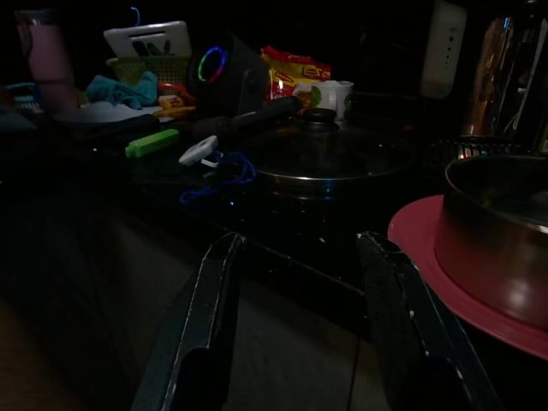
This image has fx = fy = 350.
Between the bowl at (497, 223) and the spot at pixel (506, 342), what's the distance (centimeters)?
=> That's roughly 6.4 centimeters.
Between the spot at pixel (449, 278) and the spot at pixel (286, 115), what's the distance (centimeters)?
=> That's roughly 44.4 centimeters.
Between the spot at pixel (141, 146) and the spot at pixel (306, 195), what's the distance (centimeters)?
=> That's roughly 28.1 centimeters.
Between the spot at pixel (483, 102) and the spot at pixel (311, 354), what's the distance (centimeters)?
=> That's roughly 36.7 centimeters.
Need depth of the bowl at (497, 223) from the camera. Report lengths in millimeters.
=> It's about 193 millimeters away.
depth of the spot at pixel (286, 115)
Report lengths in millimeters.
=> 617 millimeters.
